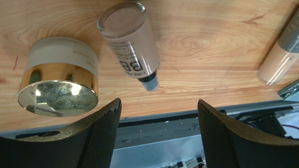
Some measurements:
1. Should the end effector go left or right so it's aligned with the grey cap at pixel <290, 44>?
Pretty sure it's right.
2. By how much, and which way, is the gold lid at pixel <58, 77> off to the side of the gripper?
Roughly 69 millimeters to the left.
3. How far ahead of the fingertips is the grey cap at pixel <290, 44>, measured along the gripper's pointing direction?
The grey cap at pixel <290, 44>: 70 millimeters.
